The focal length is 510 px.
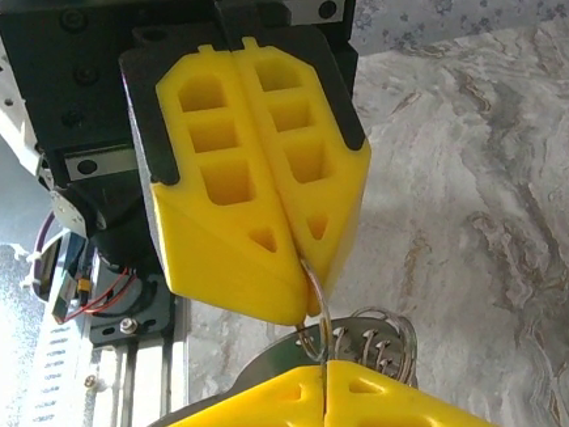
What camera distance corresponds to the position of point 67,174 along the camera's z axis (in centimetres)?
16.7

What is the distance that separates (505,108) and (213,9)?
50.3 centimetres

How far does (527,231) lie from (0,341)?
0.476 m

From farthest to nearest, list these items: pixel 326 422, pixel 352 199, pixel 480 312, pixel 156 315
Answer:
pixel 156 315 → pixel 480 312 → pixel 352 199 → pixel 326 422

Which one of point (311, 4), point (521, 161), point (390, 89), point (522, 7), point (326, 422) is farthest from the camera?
point (522, 7)

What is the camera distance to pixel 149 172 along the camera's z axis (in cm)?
10.7

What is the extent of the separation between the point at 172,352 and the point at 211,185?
345mm

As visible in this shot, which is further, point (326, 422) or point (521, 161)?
point (521, 161)

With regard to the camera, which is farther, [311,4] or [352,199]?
[311,4]

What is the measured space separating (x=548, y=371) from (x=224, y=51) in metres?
0.350

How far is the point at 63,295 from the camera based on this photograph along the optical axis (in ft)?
1.524

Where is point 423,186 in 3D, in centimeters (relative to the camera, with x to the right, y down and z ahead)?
(13.8, -2.7, 50.0)

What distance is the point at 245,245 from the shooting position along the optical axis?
10.4 centimetres

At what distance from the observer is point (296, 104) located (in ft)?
0.400

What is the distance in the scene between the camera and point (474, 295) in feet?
1.356

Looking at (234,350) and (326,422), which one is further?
(234,350)

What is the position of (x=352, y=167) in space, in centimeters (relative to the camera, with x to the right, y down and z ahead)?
(1.6, -1.1, 11.6)

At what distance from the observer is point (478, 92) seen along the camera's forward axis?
1.915 ft

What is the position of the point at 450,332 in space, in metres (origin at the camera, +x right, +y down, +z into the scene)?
(0.131, 0.093, 0.396)

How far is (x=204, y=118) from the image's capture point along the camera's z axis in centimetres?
11.5

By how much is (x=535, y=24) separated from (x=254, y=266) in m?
0.707

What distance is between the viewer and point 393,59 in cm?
65.3

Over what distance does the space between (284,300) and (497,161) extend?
0.460m
